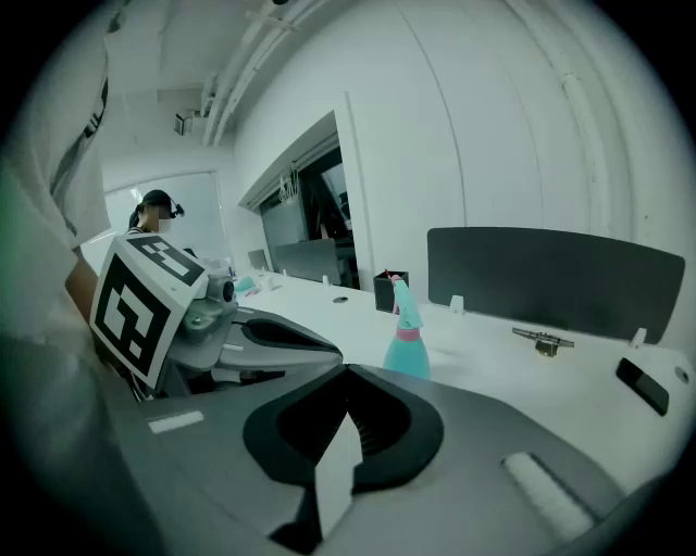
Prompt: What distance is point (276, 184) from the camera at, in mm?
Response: The camera is 1491 mm from point (276, 184).

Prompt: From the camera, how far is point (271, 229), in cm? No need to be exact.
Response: The camera is 219 cm from point (271, 229).

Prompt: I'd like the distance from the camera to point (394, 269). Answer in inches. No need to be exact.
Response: Maybe 32 in.

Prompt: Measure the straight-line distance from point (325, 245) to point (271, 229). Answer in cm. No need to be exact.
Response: I'd say 183 cm.

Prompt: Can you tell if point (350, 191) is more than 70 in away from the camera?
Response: no

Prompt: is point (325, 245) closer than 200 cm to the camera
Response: yes

